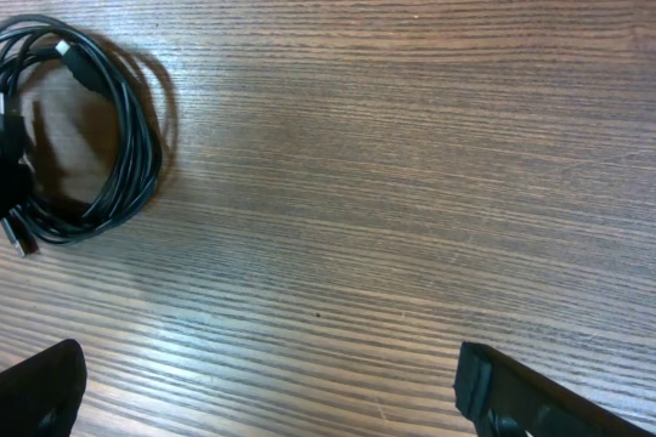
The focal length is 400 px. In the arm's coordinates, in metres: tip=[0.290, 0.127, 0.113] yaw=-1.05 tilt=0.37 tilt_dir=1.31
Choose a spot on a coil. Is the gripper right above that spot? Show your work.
Coil: at (140, 145)
Where the gripper would land: (338, 244)
Error right in the image: about -0.117 m
Error up in the image: about 0.053 m
Image right, in the arm's axes = (cos(yaw), sin(yaw)) = (cos(-1.05), sin(-1.05)) = (0.498, -0.867)
Image up, in the arm's axes = (-sin(yaw), cos(yaw)) = (0.867, 0.498)
Move = error right * image right + error up * image up = -0.117 * (0.498, -0.867) + 0.053 * (0.867, 0.498) = (-0.012, 0.128) m
Target = tip + move = (0.290, 0.127) + (-0.012, 0.128) = (0.278, 0.255) m
Length of the move = sqrt((-0.012)^2 + 0.128^2) = 0.129 m
Lined up (within 0.02 m)? 0.129 >= 0.02, so no
